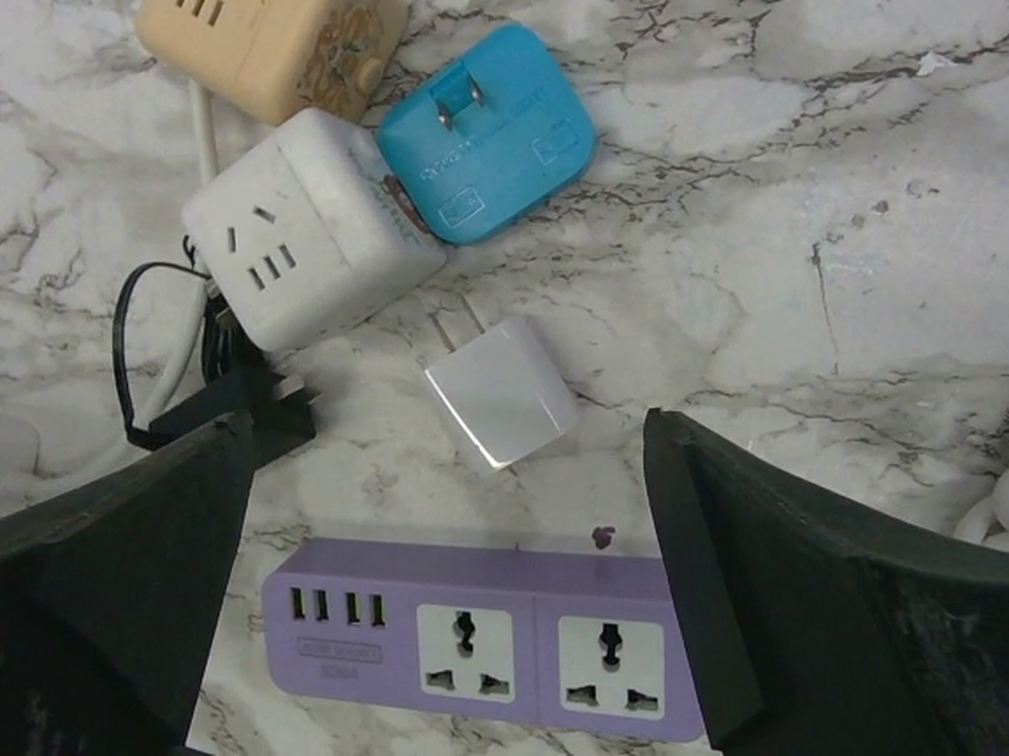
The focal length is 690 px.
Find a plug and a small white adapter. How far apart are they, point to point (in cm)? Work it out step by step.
Plug: pixel (264, 7), depth: about 19.9 cm
Small white adapter: pixel (310, 236), depth: about 20.3 cm
Difference in the image plane: about 6.7 cm
Depth difference = 20.3 - 19.9 = 0.4 cm
Straight-line distance = sqrt(difference in the image plane^2 + depth difference^2) = sqrt(6.7^2 + 0.4^2) = 6.7 cm
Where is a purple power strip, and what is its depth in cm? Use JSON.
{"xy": [545, 640], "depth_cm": 23.0}
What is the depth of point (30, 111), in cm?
29.1
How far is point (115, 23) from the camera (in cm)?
27.6
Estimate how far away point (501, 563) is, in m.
0.251
